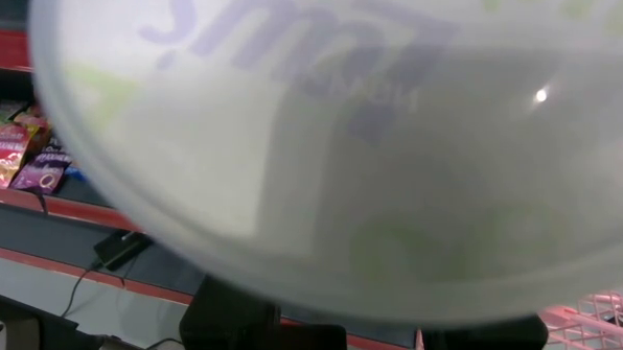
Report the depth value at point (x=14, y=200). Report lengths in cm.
78.0cm from the camera.

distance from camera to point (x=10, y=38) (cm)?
It's 35.8cm away.

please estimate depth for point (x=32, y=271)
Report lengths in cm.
Estimated at 114.6cm.

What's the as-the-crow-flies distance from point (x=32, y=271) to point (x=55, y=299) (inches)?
Close to 5.7in.

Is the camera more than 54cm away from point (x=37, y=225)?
Yes

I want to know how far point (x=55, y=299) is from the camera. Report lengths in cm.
Depth: 109.7cm.

